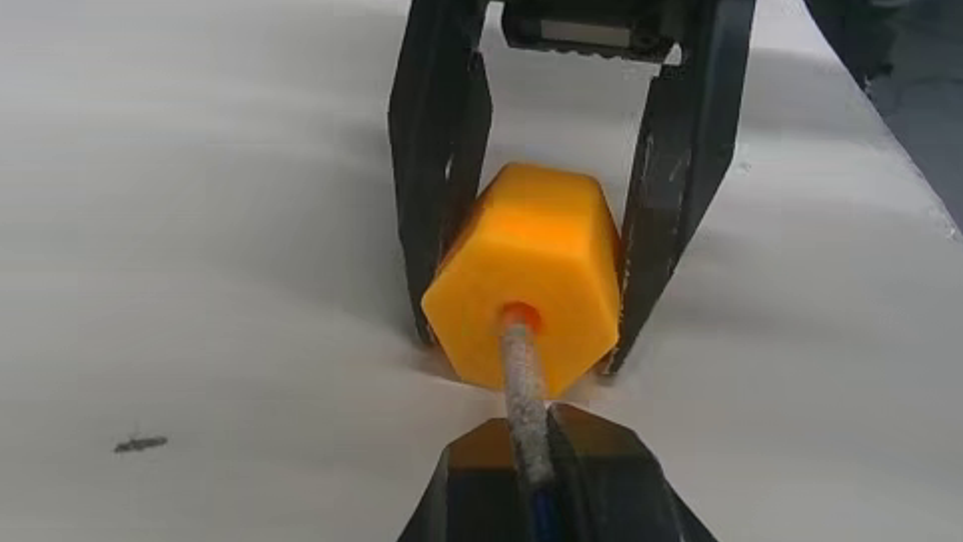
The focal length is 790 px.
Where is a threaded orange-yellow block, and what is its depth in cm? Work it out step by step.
Position in the image: (534, 247)
Endpoints: (442, 264), (618, 293)
Apparent size = √((618 − 442)² + (293 − 264)²) = 178 px
Actual size ≈ 2.8 cm
Distance from the camera = focal length × actual size / apparent size = 790 × 2.8 / 178 = 12.4 cm
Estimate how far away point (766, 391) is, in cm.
14.1
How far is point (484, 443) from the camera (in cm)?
8.4
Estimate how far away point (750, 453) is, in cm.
13.0
